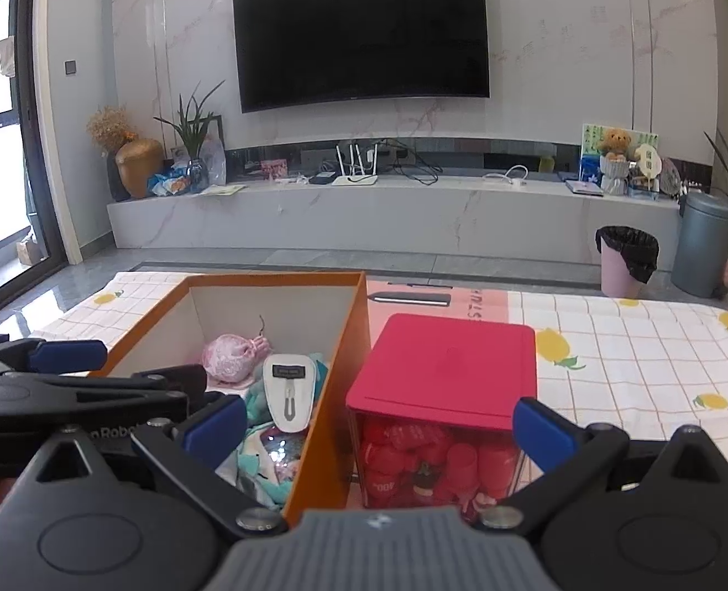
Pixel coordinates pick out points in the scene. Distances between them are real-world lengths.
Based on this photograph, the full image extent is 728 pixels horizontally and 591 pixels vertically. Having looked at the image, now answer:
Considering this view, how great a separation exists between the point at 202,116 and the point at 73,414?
94.39 inches

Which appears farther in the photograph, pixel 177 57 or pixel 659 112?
pixel 177 57

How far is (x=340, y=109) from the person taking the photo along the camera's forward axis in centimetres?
188.2

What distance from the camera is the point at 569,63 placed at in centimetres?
147.7

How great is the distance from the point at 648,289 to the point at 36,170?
3400mm

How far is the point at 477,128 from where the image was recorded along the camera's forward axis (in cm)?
176.2

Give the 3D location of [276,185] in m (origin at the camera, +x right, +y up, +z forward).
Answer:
(-0.441, 0.550, 1.988)

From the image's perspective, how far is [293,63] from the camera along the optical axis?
173.0cm

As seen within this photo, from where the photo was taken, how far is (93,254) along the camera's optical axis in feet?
7.686

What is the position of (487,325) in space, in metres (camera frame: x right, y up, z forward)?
(0.098, -0.024, 0.319)

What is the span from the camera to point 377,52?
161.7 centimetres

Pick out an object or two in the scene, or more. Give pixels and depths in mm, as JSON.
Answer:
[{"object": "red lid", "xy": [454, 360], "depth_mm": 282}]

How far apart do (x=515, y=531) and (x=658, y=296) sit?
1722mm

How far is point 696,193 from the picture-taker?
4.175ft

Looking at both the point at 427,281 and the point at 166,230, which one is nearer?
the point at 427,281

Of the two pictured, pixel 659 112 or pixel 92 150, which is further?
pixel 92 150

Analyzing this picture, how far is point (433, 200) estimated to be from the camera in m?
1.722

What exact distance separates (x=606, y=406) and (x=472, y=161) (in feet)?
5.580
